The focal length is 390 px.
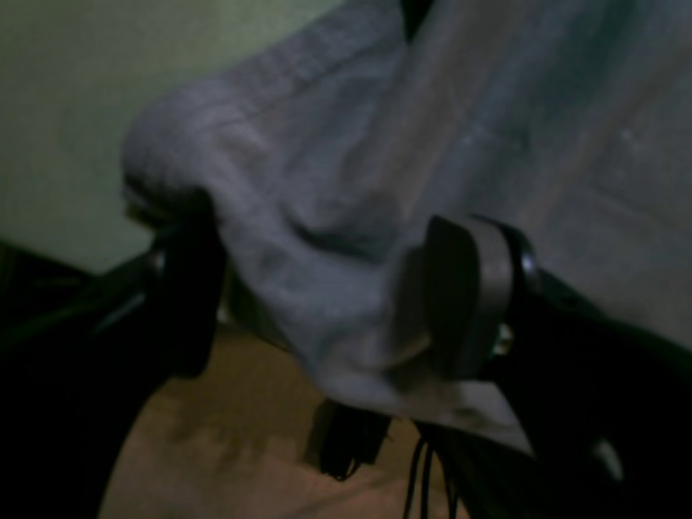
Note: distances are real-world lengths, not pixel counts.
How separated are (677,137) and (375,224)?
0.324 ft

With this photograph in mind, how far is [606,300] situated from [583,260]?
0.049ft

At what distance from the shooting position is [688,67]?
118mm

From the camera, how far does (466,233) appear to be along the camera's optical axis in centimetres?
8.1

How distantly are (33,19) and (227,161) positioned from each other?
0.077 metres

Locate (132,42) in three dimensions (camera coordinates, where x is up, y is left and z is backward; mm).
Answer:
(65, 63, -114)

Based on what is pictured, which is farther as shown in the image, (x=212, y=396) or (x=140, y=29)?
(x=212, y=396)

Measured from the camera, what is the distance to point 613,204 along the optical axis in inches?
4.94

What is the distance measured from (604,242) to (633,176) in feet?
0.071

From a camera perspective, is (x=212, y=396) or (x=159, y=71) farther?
(x=212, y=396)

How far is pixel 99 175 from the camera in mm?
117

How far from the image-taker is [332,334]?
0.105m

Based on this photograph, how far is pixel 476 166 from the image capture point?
116mm

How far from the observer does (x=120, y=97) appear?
0.378ft

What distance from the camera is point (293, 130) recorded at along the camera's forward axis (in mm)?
109

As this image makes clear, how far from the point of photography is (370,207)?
0.351ft

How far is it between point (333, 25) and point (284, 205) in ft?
0.187

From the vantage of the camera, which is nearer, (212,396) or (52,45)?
(52,45)

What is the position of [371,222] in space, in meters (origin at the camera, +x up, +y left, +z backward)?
(0.010, -0.007, -0.108)

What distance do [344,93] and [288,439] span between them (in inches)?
33.66

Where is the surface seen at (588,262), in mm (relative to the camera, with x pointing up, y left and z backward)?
(-1, -76, -127)
